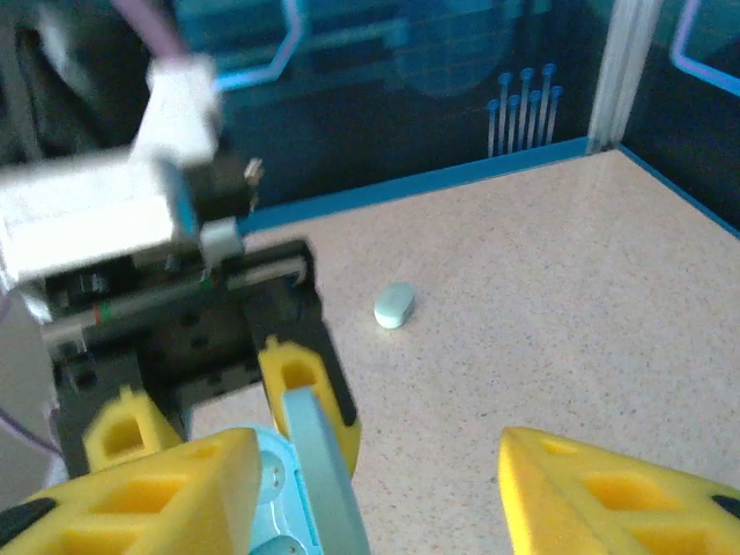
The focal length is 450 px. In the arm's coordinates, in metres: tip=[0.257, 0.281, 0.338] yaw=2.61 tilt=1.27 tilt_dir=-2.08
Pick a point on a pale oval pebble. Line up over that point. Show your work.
Pale oval pebble: pixel (394, 305)
Going straight down, the gripper lands: below the image
Gap right in the image ≈ -0.003 m
Gap up in the image ≈ 0.327 m
Image right, in the arm's axes = (cos(yaw), sin(yaw)) = (cos(2.61), sin(2.61)) = (-0.862, 0.507)
Image up, in the arm's axes = (-sin(yaw), cos(yaw)) = (-0.507, -0.862)
Move = gap right × image right + gap up × image up = -0.003 × (-0.862, 0.507) + 0.327 × (-0.507, -0.862) = (-0.163, -0.283) m
Target = tip + move = (0.257, 0.281) + (-0.163, -0.283) = (0.094, -0.002) m
Distance to move = √((-0.163)² + (-0.283)²) = 0.327 m
Lined up before moving (within 0.02 m)? 0.327 ≥ 0.02, so no
